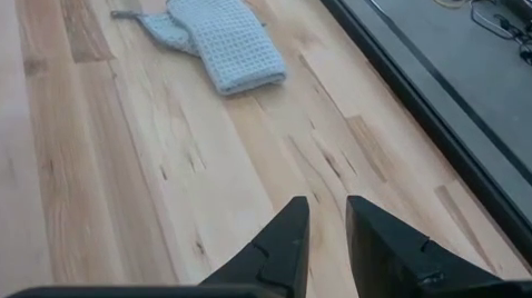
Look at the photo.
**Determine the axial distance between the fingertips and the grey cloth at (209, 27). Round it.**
34 cm

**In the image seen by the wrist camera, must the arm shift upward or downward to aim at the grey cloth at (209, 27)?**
up

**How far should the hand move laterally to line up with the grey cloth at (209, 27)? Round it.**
left by 11 cm

